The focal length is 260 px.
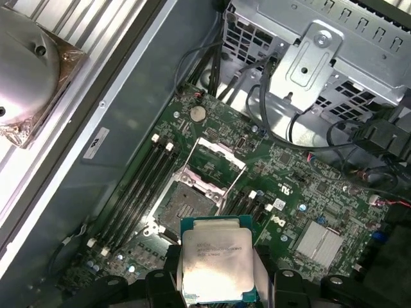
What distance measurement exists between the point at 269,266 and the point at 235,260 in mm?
33

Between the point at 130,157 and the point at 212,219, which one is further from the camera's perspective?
the point at 130,157

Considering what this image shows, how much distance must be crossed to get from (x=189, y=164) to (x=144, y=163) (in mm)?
56

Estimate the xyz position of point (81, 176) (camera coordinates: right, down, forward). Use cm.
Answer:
(-10.7, 1.8, 22.3)

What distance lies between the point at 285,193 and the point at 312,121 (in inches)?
4.09

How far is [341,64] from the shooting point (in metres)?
0.246

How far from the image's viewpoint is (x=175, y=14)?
19.6cm

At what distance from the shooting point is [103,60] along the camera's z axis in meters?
0.355

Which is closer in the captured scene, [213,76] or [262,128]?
[262,128]

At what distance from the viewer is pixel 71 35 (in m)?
0.362

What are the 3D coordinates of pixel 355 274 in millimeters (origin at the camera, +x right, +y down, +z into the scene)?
(183, 143, 306)

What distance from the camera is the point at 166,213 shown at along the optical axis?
31.5 centimetres

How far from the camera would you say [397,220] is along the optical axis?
0.964 feet

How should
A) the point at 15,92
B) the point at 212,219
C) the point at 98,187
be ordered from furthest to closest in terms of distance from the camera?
1. the point at 15,92
2. the point at 98,187
3. the point at 212,219

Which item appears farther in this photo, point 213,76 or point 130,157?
point 213,76

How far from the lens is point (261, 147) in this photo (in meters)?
0.322

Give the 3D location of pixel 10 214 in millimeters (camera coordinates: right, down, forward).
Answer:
(-132, 39, 172)

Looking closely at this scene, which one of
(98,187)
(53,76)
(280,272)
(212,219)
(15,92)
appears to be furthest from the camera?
(53,76)

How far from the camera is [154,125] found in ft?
1.066

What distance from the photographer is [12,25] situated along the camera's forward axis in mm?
293

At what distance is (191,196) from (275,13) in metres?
0.220

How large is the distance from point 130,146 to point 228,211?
14.1 cm

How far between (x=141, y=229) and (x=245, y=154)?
0.160 metres
